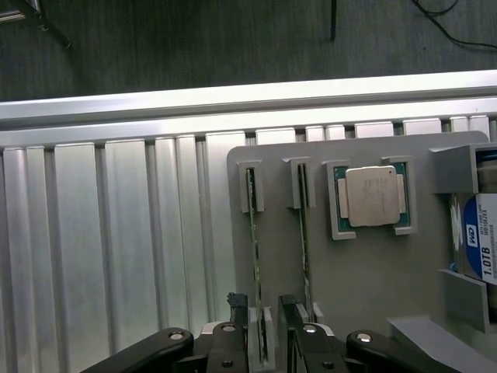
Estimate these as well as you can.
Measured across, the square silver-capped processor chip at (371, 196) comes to 39 mm.
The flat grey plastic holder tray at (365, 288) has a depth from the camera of 234 mm.
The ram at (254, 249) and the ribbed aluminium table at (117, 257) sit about 109 mm from each other.
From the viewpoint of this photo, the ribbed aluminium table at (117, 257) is 237 mm away.
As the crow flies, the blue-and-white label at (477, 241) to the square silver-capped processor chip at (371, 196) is 75 mm.
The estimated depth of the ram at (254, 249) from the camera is 218 mm.
